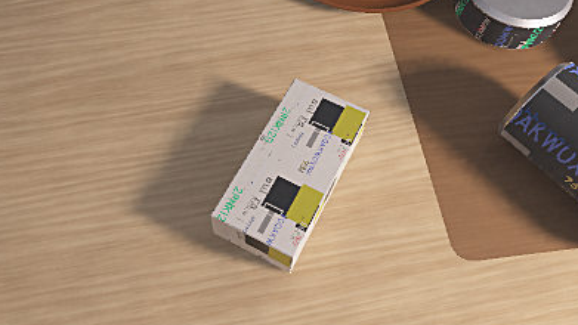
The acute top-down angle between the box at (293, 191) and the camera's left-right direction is 63 degrees.
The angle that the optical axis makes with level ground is 63 degrees.
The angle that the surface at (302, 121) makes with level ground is 0 degrees.
